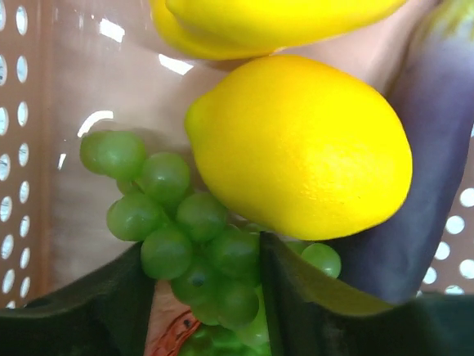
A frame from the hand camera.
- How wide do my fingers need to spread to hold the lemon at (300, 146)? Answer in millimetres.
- 59 mm
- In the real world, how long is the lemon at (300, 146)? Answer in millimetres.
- 84 mm
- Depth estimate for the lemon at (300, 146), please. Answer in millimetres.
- 99 mm
